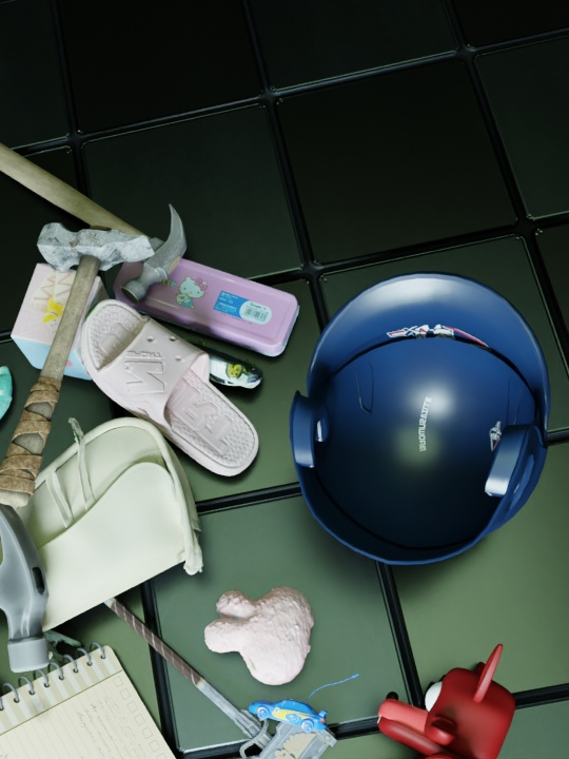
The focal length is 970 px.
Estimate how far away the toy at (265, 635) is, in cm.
96.8
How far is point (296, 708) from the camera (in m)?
0.90
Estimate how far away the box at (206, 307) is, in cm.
111.7
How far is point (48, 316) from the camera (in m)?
1.05
